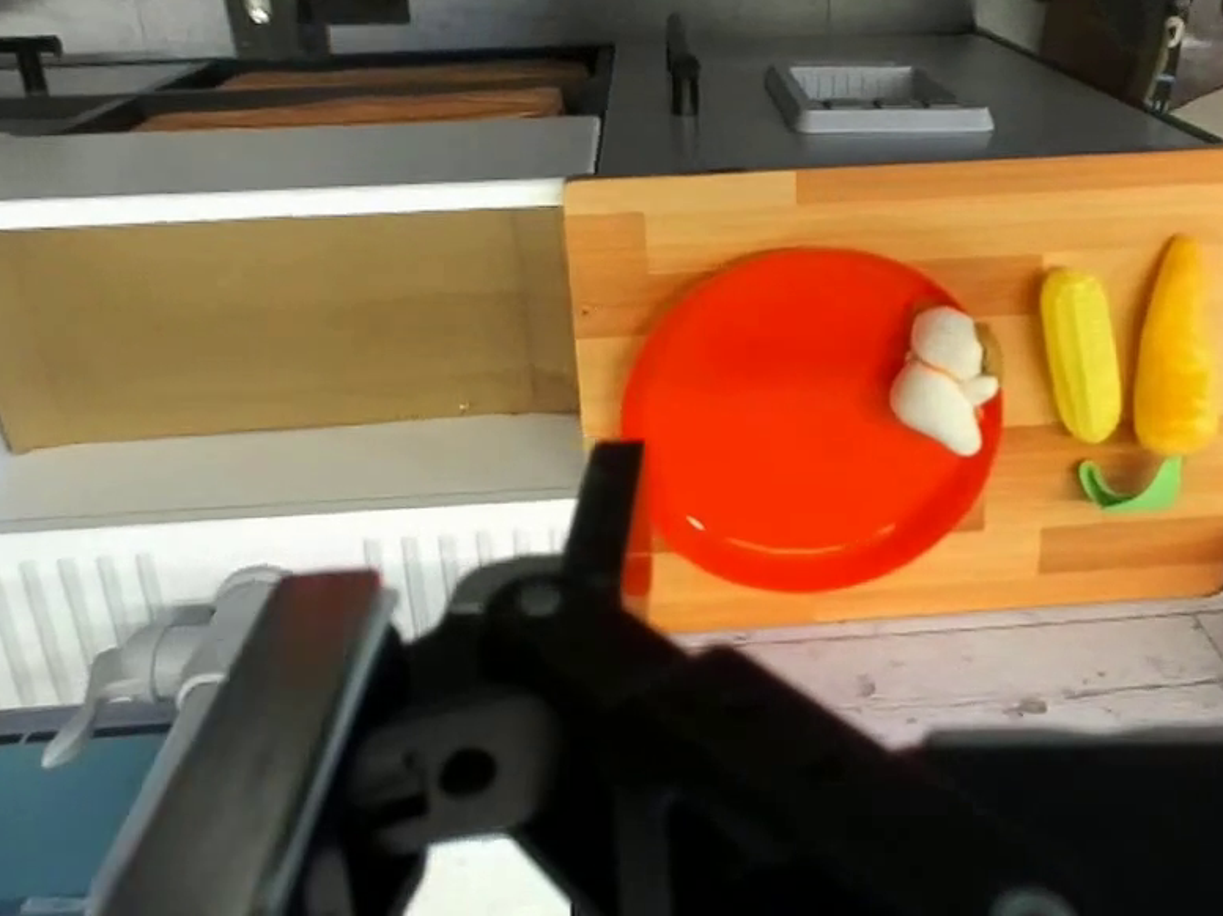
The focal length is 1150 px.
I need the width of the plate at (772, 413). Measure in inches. Something like 7.4 inches.
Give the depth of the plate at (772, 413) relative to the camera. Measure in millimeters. 565 millimeters, roughly.
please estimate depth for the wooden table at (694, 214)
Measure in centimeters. That's 53.2 centimeters.
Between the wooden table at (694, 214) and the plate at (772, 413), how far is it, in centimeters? Straight line: 10.5 centimeters.
